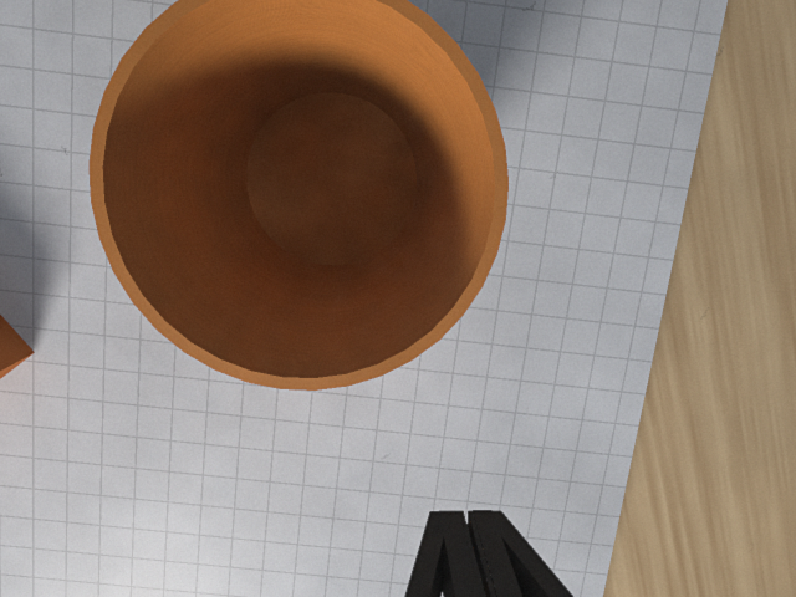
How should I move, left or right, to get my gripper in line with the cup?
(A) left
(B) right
A
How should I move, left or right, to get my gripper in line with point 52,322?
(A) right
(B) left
B
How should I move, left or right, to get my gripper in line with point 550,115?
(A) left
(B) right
B
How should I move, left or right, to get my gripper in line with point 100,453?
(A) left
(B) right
A
